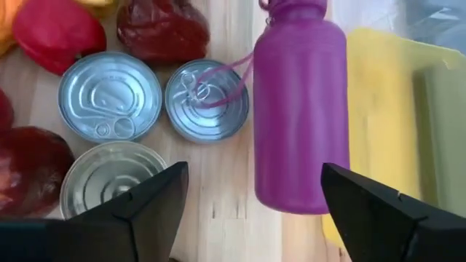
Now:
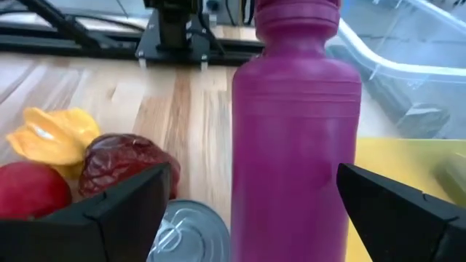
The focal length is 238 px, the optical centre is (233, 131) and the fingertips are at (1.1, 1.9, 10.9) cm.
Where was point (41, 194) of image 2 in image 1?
[86, 35]
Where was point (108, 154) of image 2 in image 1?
[150, 5]
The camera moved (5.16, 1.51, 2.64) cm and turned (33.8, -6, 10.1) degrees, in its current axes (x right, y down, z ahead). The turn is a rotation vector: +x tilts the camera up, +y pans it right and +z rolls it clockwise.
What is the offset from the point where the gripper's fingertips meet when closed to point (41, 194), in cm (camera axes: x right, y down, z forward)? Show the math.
Same point in image 1: (86, 35)
Lens distortion: small
Without the rotation = (86, 35) rotated by (-33.8, 6, -10.1) degrees = (121, 205)
Disparity in x = 121 - 41 = 80 px
Pixels from centre = 121 - 233 = -112 px
Depth = (focal length * move right - pixels from centre * move ahead) / disparity = (238 * 5.16 - (-112) * 2.64) / 80 = (1228.08 - (-295.68)) / 80 = 1523.76 / 80 = 19.0 cm
Right of the camera = (x - centre x) * depth / focal length = (41 - 233) * 19.0 / 238 = -15.3 cm
Down from the camera = (y - centre y) * depth / focal length = (194 - 131) * 19.0 / 238 = 5.0 cm
From the fingertips = (right, down, depth) - fingertips = (-15.3, 5.0, 19.0) - (1.1, 1.9, 10.9) = (-16.4, 3.1, 8.1) cm
Would the fingertips close on that exact spot? no
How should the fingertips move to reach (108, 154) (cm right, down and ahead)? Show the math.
Same point in image 1: (150, 5)
Lens distortion: small
Without the rotation = (150, 5) rotated by (-33.8, 6, -10.1) degrees = (178, 168)
Disparity in x = 178 - 108 = 70 px
Pixels from centre = 178 - 233 = -55 px
Depth = (focal length * move right - pixels from centre * move ahead) / disparity = (238 * 5.16 - (-55) * 2.64) / 70 = (1228.08 - (-145.2)) / 70 = 1373.28 / 70 = 19.6 cm
Right of the camera = (x - centre x) * depth / focal length = (108 - 233) * 19.6 / 238 = -10.3 cm
Down from the camera = (y - centre y) * depth / focal length = (154 - 131) * 19.6 / 238 = 1.9 cm
From the fingertips = (right, down, depth) - fingertips = (-10.3, 1.9, 19.6) - (1.1, 1.9, 10.9) = (-11.4, 0.0, 8.7) cm
Would the fingertips close on that exact spot? no
